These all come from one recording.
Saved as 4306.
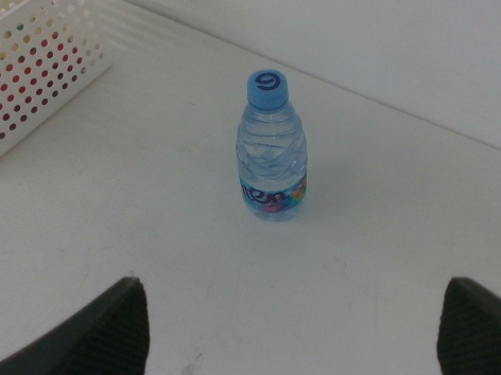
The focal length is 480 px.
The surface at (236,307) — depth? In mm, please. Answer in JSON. {"answer_mm": 429}
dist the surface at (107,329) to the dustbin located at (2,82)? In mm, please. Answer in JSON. {"answer_mm": 476}
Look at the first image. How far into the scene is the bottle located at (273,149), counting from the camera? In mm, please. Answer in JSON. {"answer_mm": 394}
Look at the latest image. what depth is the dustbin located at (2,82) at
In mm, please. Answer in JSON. {"answer_mm": 493}
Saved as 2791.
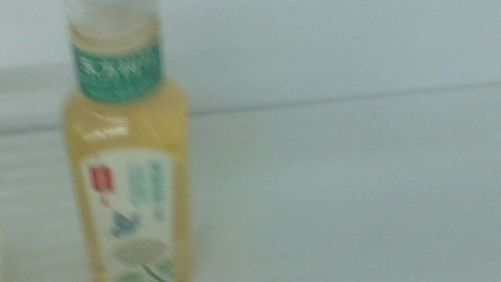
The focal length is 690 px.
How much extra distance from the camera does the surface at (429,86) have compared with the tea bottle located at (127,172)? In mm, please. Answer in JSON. {"answer_mm": 240}
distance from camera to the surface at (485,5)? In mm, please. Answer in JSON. {"answer_mm": 516}
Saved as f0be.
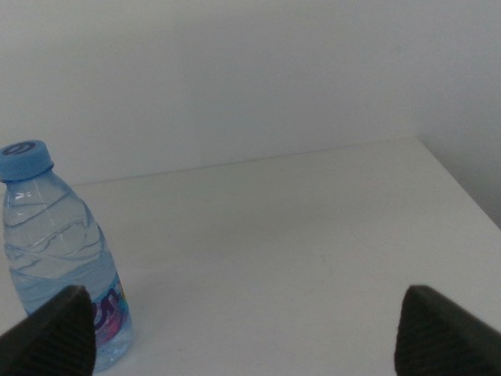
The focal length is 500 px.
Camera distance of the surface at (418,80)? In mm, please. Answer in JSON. {"answer_mm": 606}
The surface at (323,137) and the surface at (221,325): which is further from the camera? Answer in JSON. {"answer": "surface at (323,137)"}
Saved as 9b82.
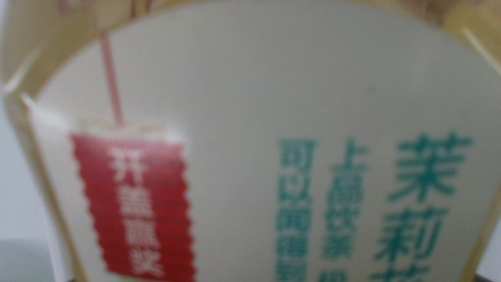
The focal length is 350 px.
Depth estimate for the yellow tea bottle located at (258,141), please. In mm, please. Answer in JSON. {"answer_mm": 117}
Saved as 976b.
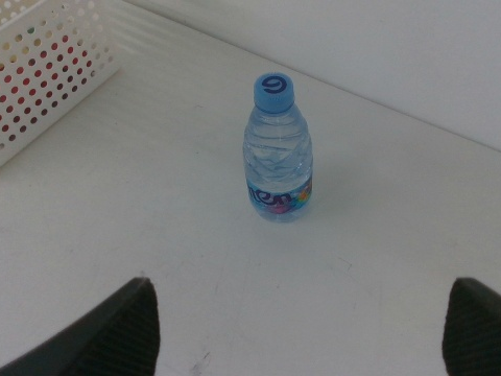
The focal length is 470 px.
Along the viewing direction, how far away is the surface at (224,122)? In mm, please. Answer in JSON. {"answer_mm": 568}
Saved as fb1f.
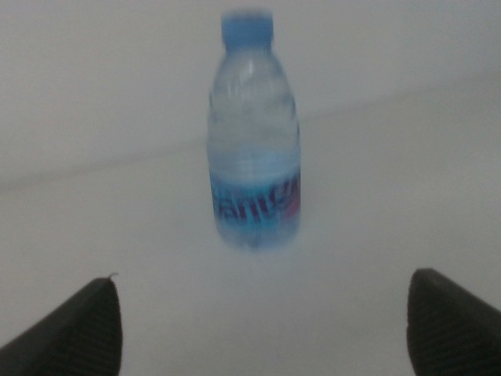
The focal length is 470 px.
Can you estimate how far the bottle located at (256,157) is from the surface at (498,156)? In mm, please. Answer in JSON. {"answer_mm": 271}
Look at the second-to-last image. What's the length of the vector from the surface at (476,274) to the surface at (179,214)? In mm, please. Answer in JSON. {"answer_mm": 295}
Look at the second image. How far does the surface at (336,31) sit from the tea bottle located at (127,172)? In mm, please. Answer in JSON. {"answer_mm": 245}
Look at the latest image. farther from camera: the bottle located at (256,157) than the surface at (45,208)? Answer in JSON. {"answer": false}
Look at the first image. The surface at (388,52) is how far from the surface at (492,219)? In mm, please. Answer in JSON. {"answer_mm": 203}
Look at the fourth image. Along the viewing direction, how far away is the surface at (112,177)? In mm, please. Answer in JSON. {"answer_mm": 151}
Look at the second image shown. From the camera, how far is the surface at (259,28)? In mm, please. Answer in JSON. {"answer_mm": 500}
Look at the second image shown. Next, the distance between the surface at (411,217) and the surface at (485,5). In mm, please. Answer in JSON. {"answer_mm": 169}
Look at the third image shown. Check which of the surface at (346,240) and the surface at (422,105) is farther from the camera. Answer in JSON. {"answer": "surface at (422,105)"}
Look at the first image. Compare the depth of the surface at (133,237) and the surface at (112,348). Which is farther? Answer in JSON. {"answer": "surface at (133,237)"}
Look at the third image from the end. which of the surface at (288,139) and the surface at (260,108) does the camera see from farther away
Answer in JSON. {"answer": "surface at (260,108)"}
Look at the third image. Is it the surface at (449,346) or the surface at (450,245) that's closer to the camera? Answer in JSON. {"answer": "surface at (449,346)"}
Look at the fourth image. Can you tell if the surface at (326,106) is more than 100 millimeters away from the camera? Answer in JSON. {"answer": true}
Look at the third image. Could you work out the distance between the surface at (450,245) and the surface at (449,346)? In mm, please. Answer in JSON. {"answer_mm": 364}
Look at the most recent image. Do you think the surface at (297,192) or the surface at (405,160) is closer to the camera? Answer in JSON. {"answer": "surface at (297,192)"}
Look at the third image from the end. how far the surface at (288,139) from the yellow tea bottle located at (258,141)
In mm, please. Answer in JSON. {"answer_mm": 11}
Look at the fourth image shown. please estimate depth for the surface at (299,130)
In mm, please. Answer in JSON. {"answer_mm": 157}
